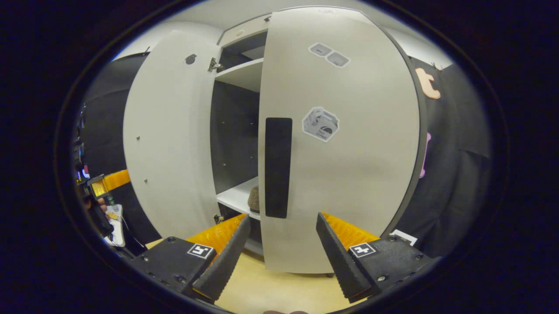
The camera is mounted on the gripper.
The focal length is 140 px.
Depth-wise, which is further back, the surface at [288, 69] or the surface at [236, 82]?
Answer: surface at [236, 82]
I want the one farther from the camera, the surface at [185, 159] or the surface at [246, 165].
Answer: surface at [246, 165]
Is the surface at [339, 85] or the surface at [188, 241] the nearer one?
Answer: surface at [188, 241]
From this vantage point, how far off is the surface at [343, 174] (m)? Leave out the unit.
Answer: 0.188
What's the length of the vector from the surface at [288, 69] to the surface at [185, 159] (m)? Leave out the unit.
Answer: 0.342
